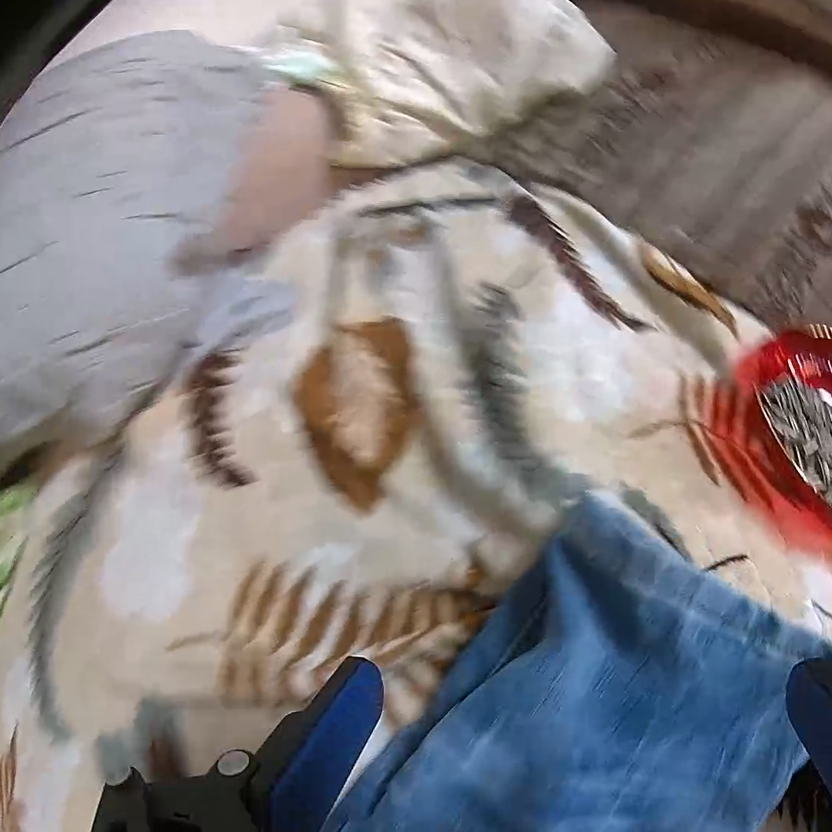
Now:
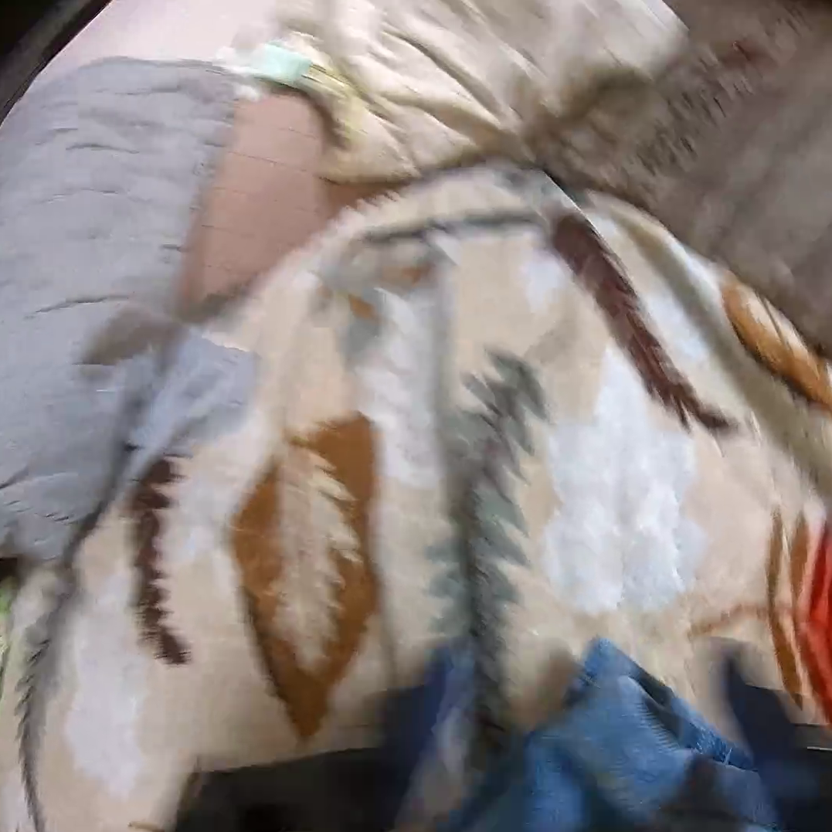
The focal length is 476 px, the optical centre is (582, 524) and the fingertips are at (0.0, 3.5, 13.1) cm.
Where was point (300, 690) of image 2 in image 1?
[356, 482]
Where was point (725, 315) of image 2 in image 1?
[640, 262]
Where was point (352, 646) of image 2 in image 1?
[398, 448]
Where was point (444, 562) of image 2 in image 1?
[466, 390]
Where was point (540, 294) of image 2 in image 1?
[507, 248]
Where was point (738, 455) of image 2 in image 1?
[652, 340]
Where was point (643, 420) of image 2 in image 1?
[586, 320]
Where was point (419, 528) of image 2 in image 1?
[446, 373]
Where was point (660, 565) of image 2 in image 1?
[607, 396]
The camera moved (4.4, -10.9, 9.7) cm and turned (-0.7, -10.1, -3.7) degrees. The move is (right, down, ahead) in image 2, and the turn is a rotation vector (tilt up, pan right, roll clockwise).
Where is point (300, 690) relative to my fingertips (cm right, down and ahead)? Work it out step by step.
Same point in image 1: (356, 482)
Lens distortion: too large to triangulate
Estimated depth ≈ 17.6 cm
Right of the camera ≈ -12.6 cm
Down from the camera ≈ 7.4 cm
Offset = (right, down, depth) - fingertips = (-12.6, 7.4, 17.6) - (0.0, 3.5, 13.1) = (-12.6, 3.9, 4.5) cm
Between the fingers? no
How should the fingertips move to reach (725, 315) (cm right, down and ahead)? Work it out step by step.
Same point in image 1: (640, 262)
Lens distortion: too large to triangulate
Estimated depth ≈ 27.0 cm
Right of the camera ≈ 9.0 cm
Down from the camera ≈ -13.2 cm
Offset = (right, down, depth) - fingertips = (9.0, -13.2, 27.0) - (0.0, 3.5, 13.1) = (9.0, -16.7, 13.9) cm
Between the fingers? no
